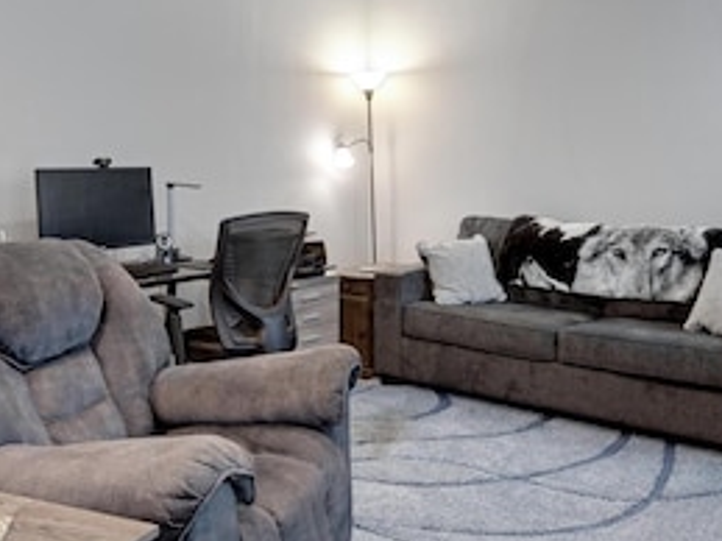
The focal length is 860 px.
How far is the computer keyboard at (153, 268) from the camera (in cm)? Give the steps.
Edge pixels: (126, 271), (177, 265)
Actual size: about 24.7 cm
Size in pixels = sqrt((177 - 126)^2 + (271 - 265)^2) = 51 px
Distance = focal length * actual size / size in pixels = 860 * 24.7 / 51 = 416.5 cm
